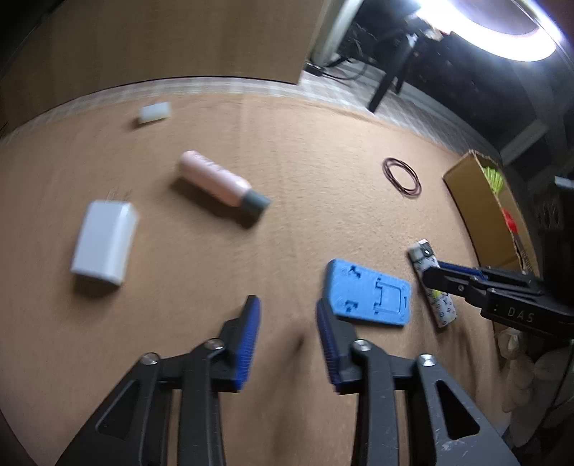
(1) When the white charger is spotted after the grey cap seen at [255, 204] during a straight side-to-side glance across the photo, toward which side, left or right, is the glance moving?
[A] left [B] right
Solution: A
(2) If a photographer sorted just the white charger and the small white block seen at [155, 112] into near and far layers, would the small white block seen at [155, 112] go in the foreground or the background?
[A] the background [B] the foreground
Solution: A
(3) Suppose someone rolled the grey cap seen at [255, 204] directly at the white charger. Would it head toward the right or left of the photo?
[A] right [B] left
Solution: B
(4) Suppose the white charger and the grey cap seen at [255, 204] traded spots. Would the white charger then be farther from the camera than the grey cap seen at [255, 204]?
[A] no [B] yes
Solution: B
